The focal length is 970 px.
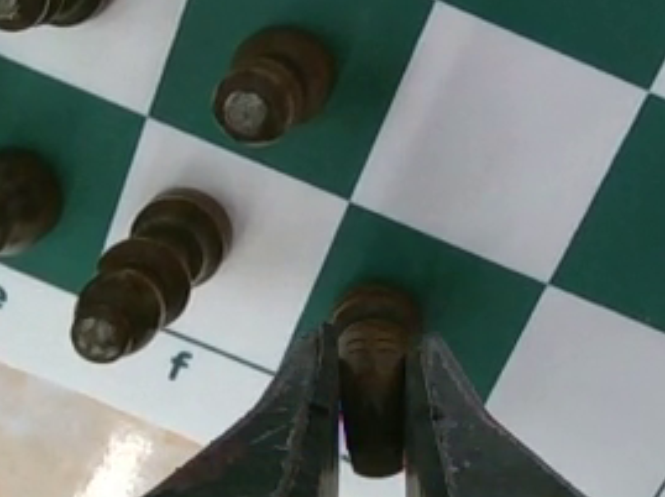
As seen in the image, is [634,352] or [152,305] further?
[634,352]

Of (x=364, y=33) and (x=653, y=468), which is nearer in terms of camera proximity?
(x=364, y=33)

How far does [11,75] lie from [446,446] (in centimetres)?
10.8

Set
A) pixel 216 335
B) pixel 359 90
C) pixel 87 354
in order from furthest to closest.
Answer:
pixel 216 335
pixel 359 90
pixel 87 354

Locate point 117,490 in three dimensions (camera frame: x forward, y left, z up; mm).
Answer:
(198, 43, -48)

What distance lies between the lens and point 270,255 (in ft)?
0.567

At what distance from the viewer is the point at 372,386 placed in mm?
139

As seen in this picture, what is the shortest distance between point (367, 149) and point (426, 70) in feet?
0.055

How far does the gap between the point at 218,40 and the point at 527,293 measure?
6.8 centimetres

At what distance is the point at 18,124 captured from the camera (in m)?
0.171

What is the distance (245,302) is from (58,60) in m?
0.053

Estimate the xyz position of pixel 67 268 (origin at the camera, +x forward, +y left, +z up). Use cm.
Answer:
(18.0, 4.8, -0.3)

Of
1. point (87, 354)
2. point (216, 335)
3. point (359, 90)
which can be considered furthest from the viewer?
point (216, 335)

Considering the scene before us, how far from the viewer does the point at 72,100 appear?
0.168 meters

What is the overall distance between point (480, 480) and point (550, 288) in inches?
3.28

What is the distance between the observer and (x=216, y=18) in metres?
0.159

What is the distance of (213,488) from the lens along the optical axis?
88 millimetres

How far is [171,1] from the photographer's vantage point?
15.9cm

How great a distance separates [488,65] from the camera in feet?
0.506

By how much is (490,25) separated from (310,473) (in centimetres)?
8.7

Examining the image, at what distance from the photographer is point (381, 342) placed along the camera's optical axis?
0.149 meters

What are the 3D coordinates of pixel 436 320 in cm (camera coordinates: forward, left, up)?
(17.2, -1.9, -1.3)
